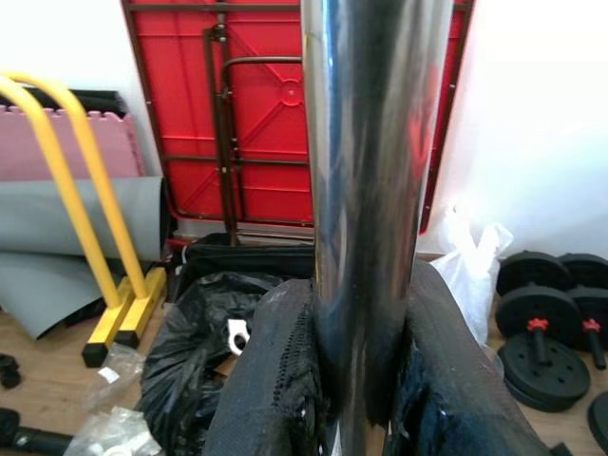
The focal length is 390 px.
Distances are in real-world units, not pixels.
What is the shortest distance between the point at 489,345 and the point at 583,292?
0.899 ft

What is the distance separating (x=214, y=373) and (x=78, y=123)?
65.6 cm

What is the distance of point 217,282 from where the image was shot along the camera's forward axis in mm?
985

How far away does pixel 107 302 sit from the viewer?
1151 mm

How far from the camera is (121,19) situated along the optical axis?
1.07 m

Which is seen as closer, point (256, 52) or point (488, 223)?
point (256, 52)

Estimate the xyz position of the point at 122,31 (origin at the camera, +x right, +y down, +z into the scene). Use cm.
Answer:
(-50.8, -53.2, 108.5)

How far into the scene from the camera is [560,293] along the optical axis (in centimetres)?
99.6

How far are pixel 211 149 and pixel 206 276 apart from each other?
399mm

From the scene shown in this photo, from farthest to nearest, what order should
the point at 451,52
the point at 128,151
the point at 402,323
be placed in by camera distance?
the point at 128,151, the point at 451,52, the point at 402,323

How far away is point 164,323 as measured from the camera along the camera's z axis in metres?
0.86

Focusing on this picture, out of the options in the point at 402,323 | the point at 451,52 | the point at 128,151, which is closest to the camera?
the point at 402,323

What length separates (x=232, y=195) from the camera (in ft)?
3.85

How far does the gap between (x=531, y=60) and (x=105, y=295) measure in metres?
1.33

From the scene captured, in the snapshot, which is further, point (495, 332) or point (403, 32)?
point (495, 332)

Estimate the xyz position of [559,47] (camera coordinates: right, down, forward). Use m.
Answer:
(0.638, -0.437, 0.976)

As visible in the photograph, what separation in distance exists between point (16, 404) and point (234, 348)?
0.58m

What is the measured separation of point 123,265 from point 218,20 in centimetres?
71.9

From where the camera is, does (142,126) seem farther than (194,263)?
Yes

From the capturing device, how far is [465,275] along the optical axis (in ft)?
3.54

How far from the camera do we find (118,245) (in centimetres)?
108.8

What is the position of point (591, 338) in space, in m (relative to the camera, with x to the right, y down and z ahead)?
(0.734, 0.297, 0.996)

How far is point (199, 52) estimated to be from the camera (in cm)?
102.3
